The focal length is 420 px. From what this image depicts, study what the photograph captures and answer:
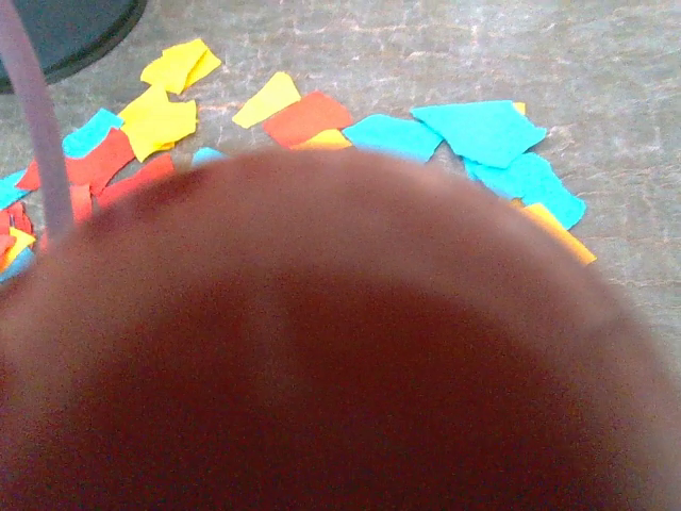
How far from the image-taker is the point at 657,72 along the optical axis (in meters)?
0.335

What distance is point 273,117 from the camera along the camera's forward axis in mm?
354

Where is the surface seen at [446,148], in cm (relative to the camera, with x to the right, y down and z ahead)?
(7.9, -8.0, 32.1)

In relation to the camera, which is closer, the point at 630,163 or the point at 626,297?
the point at 626,297

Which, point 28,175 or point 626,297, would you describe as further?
point 28,175

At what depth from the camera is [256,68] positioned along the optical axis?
0.385 meters

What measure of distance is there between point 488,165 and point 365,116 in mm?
109

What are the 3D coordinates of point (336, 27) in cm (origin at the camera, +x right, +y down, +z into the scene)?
(-0.8, -21.8, 40.1)

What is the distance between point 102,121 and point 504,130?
1.135ft

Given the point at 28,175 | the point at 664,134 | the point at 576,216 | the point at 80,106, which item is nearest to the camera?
the point at 576,216

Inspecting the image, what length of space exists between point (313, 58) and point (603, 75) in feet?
0.817

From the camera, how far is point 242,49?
0.399 meters

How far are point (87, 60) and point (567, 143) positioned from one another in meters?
0.447

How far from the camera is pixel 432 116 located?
33.3cm

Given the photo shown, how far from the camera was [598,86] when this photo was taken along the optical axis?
0.334 metres

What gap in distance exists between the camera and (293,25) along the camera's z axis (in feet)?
1.340

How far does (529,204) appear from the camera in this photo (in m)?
0.290

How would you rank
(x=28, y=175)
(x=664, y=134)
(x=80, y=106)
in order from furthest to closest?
(x=80, y=106), (x=28, y=175), (x=664, y=134)

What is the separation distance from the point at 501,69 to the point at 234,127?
0.766ft

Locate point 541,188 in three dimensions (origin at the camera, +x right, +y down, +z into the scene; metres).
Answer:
(0.139, -0.045, 0.294)

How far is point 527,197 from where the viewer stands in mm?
293

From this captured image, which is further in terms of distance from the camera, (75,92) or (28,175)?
(75,92)

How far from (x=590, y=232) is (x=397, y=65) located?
0.699 ft
